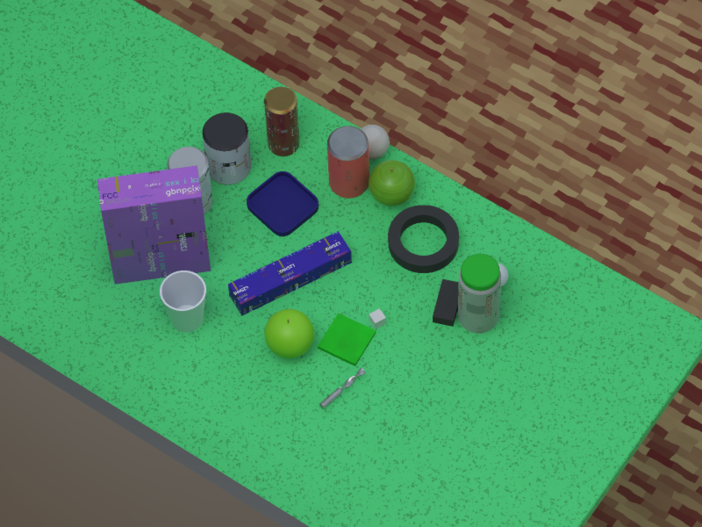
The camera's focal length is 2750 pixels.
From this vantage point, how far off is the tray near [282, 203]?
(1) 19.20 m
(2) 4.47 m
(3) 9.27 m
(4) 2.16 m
2
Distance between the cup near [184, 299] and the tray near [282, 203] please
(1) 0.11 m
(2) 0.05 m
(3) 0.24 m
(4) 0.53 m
3
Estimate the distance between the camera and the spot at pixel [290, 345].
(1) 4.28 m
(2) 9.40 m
1
